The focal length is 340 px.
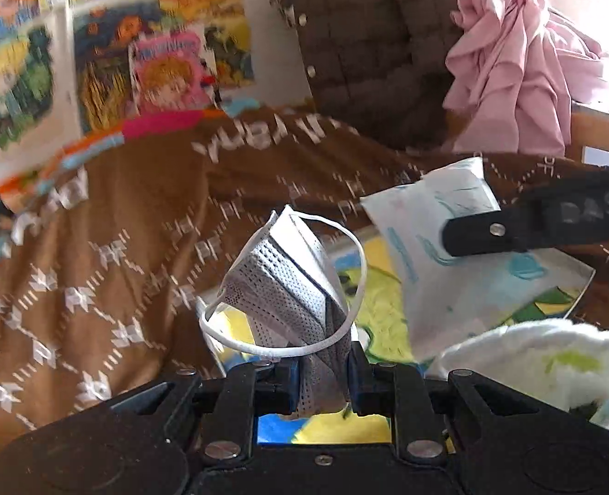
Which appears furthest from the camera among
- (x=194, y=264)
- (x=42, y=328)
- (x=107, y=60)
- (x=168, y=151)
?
(x=107, y=60)

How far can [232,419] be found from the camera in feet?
0.225

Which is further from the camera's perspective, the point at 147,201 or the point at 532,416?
the point at 147,201

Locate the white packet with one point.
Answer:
(436, 272)

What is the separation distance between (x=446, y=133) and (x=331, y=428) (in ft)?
2.080

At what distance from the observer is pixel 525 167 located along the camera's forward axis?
0.433m

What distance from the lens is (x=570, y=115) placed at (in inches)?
16.20

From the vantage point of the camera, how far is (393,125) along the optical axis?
2.329 ft

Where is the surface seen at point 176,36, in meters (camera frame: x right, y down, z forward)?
(-0.379, -0.615, 0.819)

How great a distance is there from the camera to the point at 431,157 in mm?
545

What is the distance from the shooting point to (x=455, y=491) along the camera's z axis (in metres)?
0.044

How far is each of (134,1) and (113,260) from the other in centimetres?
84.4

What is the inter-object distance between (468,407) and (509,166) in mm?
498

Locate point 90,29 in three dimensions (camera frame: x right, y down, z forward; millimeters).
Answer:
(-611, -620, 685)

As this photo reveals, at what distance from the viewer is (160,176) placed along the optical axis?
488 mm

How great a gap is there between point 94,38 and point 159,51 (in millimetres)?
208

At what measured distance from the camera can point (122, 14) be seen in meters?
0.715

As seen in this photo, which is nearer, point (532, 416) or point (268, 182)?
point (532, 416)
